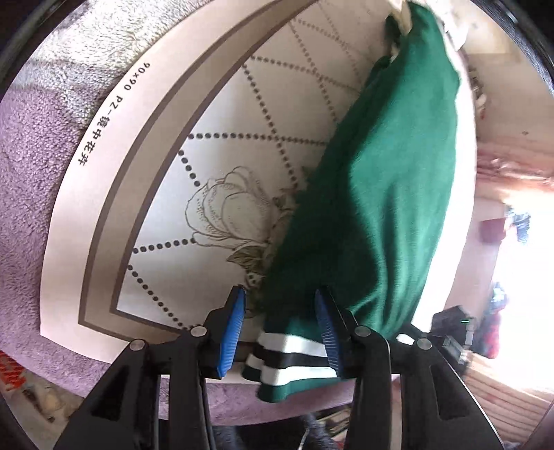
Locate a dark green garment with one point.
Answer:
[381, 190]

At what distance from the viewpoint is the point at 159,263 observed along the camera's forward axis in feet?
0.355

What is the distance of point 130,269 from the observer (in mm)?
99

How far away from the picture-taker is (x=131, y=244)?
97 millimetres

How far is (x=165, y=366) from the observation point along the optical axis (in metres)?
0.060

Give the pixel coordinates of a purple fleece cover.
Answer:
(35, 173)

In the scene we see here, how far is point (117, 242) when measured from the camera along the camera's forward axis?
0.092 meters

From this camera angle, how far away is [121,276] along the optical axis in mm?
97
